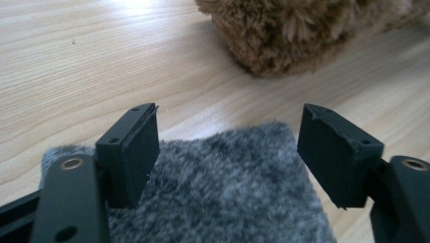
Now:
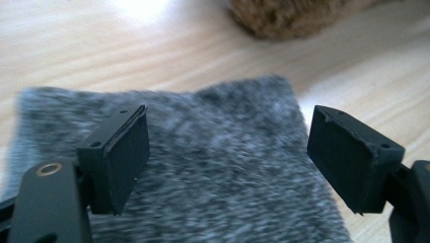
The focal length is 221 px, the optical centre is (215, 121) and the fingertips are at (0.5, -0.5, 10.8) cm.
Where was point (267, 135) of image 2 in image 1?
[273, 182]
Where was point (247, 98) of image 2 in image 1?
[253, 146]
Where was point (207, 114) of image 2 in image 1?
[217, 163]
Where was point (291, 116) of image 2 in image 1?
[294, 163]
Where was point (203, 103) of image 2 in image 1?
[212, 152]
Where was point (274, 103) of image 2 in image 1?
[278, 151]
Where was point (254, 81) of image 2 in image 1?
[258, 129]
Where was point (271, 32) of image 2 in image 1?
[269, 73]
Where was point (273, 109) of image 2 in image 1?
[277, 157]
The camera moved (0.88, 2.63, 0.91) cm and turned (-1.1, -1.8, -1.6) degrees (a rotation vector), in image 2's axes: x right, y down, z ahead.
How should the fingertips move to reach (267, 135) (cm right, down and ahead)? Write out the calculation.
In image 1: (273, 182)
Lens distortion: small
With the camera's turn undone = (273, 182) rotated by (1.1, 1.8, 1.6) degrees = (278, 180)
Disparity in y = 180 - 135 = 45 px
Pixels from centre = 180 - 121 = 59 px
Depth = (focal length × move down - pixels from centre × move ahead) / disparity = (221 × 2.63 - 59 × 0.91) / 45 = (581.23 - 53.69) / 45 = 527.54 / 45 = 11.7 cm
Right of the camera = (x - centre x) × depth / focal length = (267 - 215) × 11.7 / 221 = 2.8 cm
Down from the camera = (y - centre y) × depth / focal length = (135 - 121) × 11.7 / 221 = 0.7 cm
Offset = (right, down, depth) - fingertips = (2.8, 0.7, 11.7) - (0.5, -0.5, 10.8) = (2.3, 1.2, 0.9) cm
Is that point where the fingertips would close? maybe
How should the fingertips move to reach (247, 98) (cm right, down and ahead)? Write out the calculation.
In image 1: (253, 146)
Lens distortion: small
With the camera's turn undone = (253, 146) rotated by (1.1, 1.8, 1.6) degrees = (259, 143)
Disparity in y = 143 - 98 = 45 px
Pixels from centre = 143 - 121 = 22 px
Depth = (focal length × move down - pixels from centre × move ahead) / disparity = (221 × 2.63 - 22 × 0.91) / 45 = (581.23 - 20.02) / 45 = 561.21 / 45 = 12.5 cm
Right of the camera = (x - centre x) × depth / focal length = (247 - 215) × 12.5 / 221 = 1.8 cm
Down from the camera = (y - centre y) × depth / focal length = (98 - 121) × 12.5 / 221 = -1.3 cm
Offset = (right, down, depth) - fingertips = (1.8, -1.3, 12.5) - (0.5, -0.5, 10.8) = (1.3, -0.8, 1.7) cm
Is that point where the fingertips would close? no
